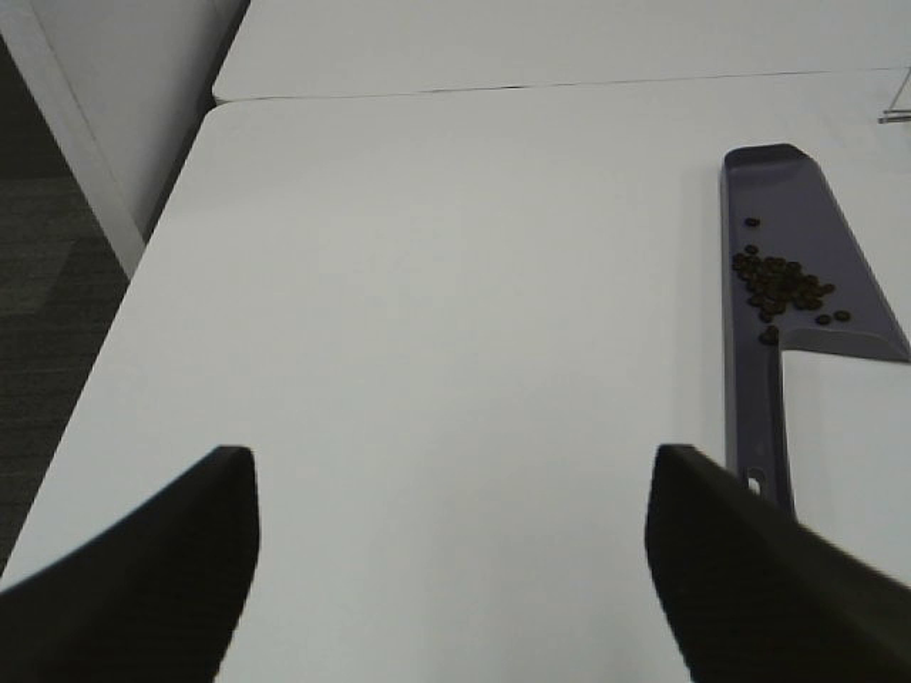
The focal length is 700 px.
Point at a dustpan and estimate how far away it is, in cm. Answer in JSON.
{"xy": [782, 229], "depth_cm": 53.7}
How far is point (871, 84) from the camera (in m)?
0.65
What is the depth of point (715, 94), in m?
0.65
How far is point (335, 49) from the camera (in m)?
0.73
